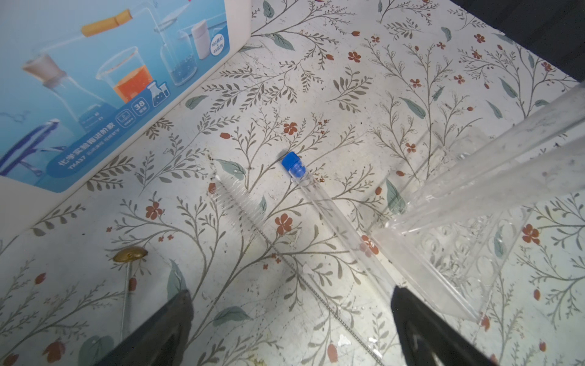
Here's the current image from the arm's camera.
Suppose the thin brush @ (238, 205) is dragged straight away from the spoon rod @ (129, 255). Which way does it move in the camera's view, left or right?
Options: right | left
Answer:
right
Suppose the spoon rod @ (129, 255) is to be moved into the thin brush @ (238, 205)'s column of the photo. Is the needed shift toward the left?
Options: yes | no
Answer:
no
